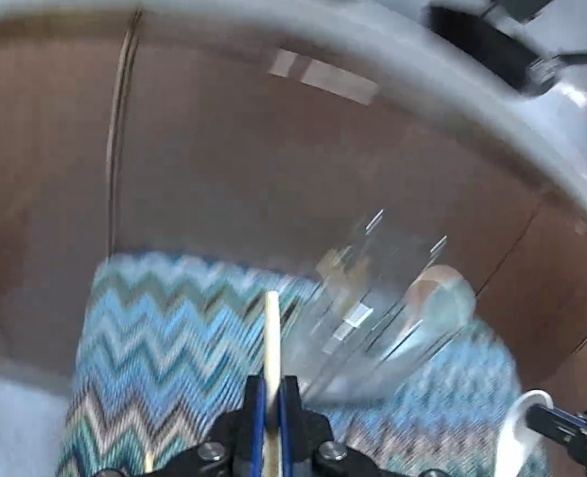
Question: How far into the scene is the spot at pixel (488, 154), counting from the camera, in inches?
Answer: 14.6 inches

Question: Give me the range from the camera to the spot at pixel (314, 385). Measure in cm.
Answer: 29.6 centimetres

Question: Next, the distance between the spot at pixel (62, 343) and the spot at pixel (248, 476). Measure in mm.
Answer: 608 millimetres

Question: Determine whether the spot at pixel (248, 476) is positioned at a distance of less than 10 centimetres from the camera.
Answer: yes

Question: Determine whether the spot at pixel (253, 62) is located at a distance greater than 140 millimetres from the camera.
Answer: yes

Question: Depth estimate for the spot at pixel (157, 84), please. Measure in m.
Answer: 0.298 metres

